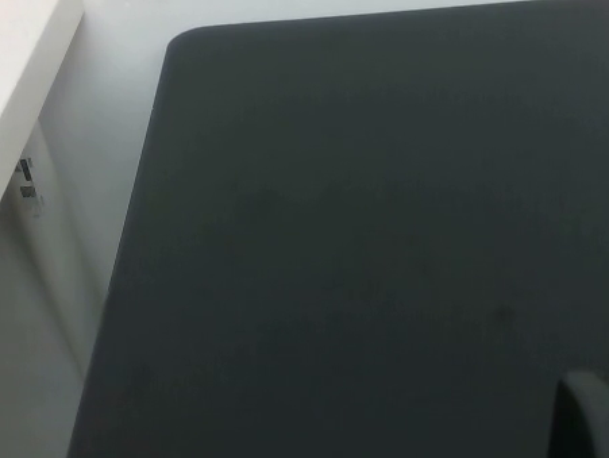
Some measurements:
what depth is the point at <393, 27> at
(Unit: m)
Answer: 0.706 m.
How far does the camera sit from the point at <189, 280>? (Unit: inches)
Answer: 18.5 in.
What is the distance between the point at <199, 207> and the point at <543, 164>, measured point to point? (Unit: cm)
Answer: 22.3 cm.
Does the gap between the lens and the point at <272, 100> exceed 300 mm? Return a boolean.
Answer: True
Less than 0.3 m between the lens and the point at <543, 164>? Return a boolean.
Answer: False
